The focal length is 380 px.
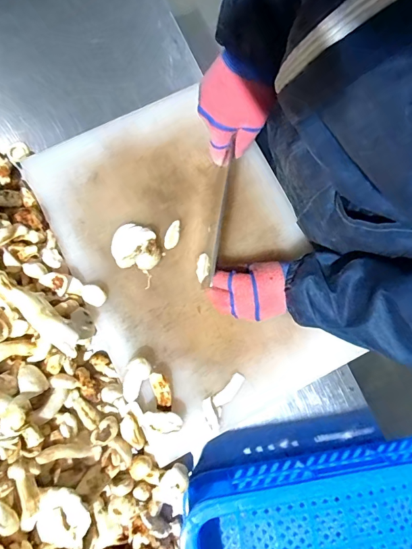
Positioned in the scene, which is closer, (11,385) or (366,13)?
(366,13)

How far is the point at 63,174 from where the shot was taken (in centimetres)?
53.2

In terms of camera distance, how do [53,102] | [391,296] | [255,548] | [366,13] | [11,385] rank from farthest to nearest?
[53,102] > [255,548] > [11,385] > [391,296] > [366,13]

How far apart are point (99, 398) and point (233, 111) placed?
376 millimetres

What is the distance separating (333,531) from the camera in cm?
48.7

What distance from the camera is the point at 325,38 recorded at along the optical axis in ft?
0.624

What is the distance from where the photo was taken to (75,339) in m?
0.441

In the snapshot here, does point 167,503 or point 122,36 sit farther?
point 122,36

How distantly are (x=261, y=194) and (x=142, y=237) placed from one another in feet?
0.593

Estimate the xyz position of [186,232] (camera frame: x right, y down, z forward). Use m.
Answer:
(-0.028, -0.059, 0.528)

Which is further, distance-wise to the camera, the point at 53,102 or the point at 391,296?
the point at 53,102

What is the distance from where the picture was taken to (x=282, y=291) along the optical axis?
462mm

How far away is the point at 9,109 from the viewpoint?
0.575 m

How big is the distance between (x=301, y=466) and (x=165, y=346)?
232 mm

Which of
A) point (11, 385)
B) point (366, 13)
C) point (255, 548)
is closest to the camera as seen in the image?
point (366, 13)

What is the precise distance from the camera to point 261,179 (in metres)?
0.539

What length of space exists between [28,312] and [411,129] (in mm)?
426

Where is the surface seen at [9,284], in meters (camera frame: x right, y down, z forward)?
(-0.234, 0.012, 0.446)

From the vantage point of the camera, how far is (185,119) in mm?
555

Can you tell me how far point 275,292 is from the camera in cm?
45.9

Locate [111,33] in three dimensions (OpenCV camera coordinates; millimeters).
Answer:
(-153, -389, 601)

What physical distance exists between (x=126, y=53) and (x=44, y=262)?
0.366m

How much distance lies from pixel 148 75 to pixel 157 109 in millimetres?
81
